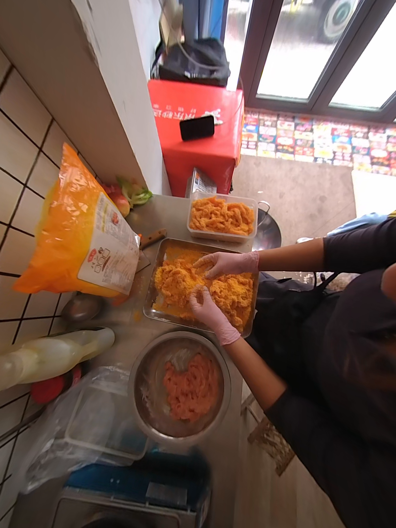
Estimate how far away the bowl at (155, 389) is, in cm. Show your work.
Opposite edges: (179, 331), (180, 446)
Actual size: about 35.1 cm
Apparent size = sqrt((180 - 179)^2 + (446 - 331)^2) = 115 px
Focal length: about 170 px
Distance from the camera = focal length * actual size / apparent size = 170 * 35.1 / 115 = 51.9 cm
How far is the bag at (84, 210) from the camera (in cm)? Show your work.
Opposite edges: (68, 144), (16, 291)
Actual size: about 38.6 cm
Apparent size = sqrt((68 - 16)^2 + (291 - 144)^2) = 156 px
Distance from the camera = focal length * actual size / apparent size = 170 * 38.6 / 156 = 42.1 cm
